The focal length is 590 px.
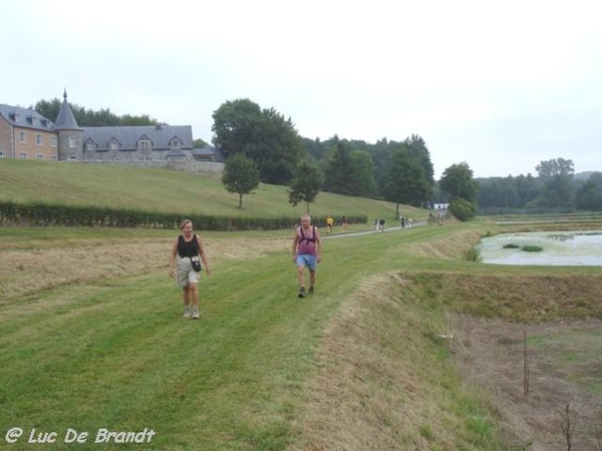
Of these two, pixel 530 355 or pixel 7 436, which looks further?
pixel 530 355

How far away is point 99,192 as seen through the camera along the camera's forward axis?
164ft

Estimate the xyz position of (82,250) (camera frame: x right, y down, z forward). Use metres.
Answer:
(-7.46, 0.84, 20.27)

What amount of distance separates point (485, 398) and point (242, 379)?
16.5 ft

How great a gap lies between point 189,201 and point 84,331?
50638mm

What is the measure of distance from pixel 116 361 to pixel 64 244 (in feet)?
49.7

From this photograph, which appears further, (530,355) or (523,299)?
(523,299)

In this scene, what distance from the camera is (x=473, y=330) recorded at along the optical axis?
16812 millimetres

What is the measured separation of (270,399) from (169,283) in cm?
948

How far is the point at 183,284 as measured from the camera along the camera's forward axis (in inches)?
445

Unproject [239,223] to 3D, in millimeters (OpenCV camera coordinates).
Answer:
(-4672, -114, 44875)

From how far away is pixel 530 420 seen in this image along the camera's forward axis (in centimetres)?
1023

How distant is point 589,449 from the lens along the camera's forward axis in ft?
30.2

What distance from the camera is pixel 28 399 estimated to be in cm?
682

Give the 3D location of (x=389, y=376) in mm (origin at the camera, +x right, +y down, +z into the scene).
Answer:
(1511, 2570, 10086)

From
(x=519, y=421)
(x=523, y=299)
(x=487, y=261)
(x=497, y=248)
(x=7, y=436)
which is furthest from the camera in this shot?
(x=497, y=248)

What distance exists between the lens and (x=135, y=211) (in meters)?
34.1

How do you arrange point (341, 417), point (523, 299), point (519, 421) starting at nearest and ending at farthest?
point (341, 417) → point (519, 421) → point (523, 299)

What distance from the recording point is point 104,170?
71000 millimetres

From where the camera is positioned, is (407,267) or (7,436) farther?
(407,267)

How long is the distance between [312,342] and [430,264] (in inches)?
527

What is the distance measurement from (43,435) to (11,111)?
8013 centimetres

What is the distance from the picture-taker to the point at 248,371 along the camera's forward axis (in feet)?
26.8
